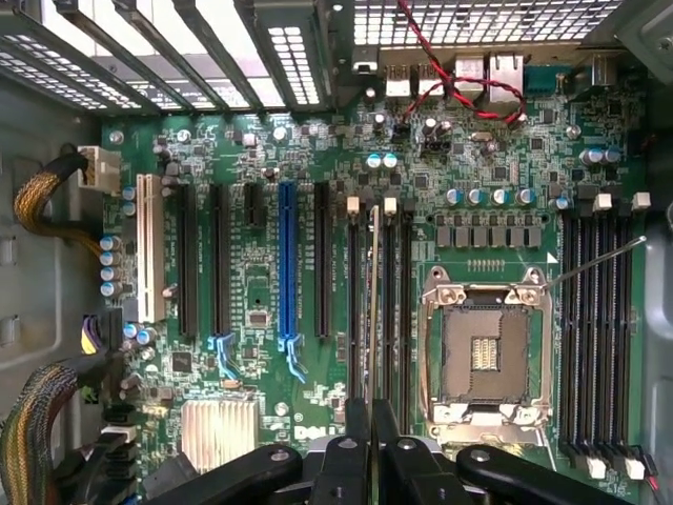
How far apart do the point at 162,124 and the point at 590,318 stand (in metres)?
0.277

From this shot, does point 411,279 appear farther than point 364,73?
Yes

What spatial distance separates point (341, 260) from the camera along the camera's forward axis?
24.6cm

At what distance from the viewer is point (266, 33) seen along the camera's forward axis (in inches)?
6.06

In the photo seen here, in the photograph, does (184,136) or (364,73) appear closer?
(364,73)

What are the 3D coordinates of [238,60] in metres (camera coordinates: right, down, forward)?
(-0.043, -0.087, 0.181)

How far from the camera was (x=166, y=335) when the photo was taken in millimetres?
253

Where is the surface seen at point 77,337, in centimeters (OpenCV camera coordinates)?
(-14.9, 4.6, 23.7)

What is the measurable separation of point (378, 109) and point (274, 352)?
0.516ft

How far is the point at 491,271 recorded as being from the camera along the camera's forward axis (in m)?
0.242

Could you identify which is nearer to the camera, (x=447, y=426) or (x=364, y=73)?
(x=364, y=73)

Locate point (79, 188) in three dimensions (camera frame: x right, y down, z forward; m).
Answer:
(-0.151, -0.040, 0.241)

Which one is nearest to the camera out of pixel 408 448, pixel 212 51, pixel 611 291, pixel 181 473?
pixel 408 448

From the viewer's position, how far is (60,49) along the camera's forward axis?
0.167 meters

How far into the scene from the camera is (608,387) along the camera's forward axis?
23.8 centimetres

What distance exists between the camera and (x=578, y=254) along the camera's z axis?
23.9 cm

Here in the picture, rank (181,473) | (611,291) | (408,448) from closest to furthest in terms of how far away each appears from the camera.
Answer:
(408,448)
(181,473)
(611,291)

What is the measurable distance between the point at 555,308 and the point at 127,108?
0.275m

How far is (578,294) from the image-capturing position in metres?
0.240

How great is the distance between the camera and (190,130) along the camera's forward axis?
24.9 centimetres

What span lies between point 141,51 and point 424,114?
15.1cm

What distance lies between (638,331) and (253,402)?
23.0cm

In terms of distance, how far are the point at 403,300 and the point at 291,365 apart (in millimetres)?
74
